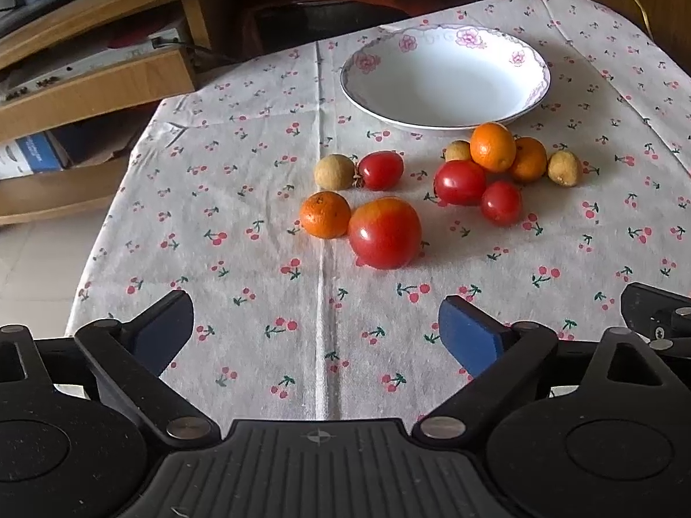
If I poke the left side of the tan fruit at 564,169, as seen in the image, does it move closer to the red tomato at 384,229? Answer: No
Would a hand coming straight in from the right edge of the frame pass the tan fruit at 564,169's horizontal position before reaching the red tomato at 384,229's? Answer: Yes
